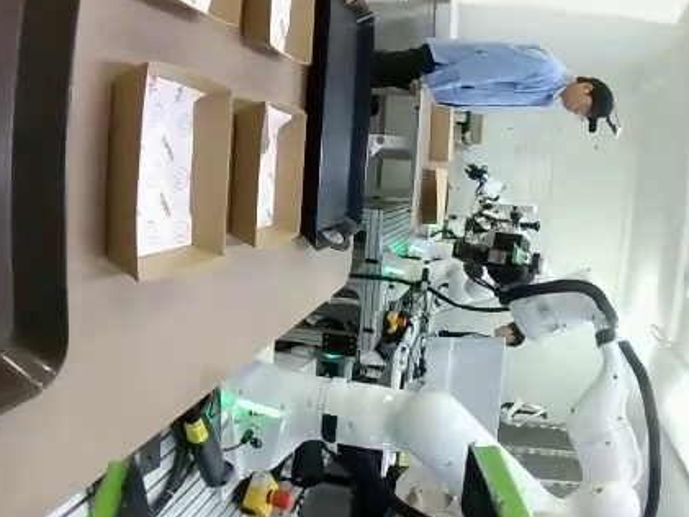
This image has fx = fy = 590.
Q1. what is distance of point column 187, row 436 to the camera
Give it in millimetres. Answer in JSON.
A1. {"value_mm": 808}

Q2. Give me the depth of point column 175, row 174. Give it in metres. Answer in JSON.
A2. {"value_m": 0.455}

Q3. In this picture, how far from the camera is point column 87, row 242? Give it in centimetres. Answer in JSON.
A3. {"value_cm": 36.3}

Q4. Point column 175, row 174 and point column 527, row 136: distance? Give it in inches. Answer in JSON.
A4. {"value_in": 174.1}

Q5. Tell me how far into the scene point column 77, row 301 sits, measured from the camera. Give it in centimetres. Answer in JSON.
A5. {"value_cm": 35.6}

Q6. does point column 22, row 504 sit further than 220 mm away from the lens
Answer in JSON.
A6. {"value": true}

